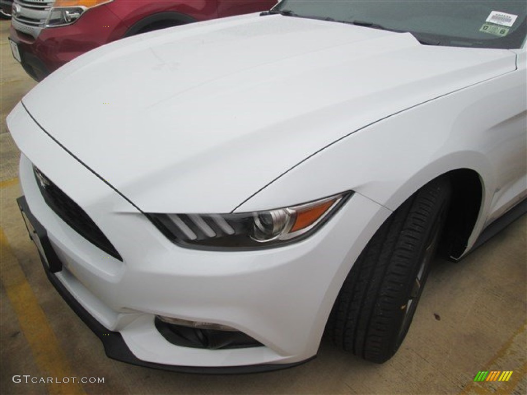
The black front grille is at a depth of 1.89 m.
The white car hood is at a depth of 1.95 m.
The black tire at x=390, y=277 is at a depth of 1.92 m.
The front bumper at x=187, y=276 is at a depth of 1.68 m.
